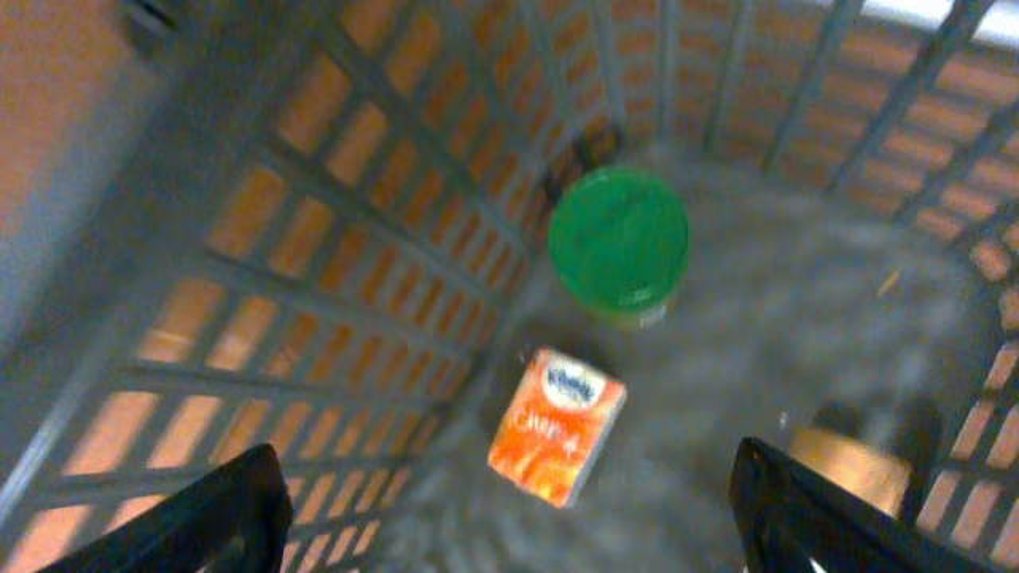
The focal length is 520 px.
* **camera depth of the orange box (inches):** 11
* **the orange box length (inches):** 3
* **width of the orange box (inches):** 2
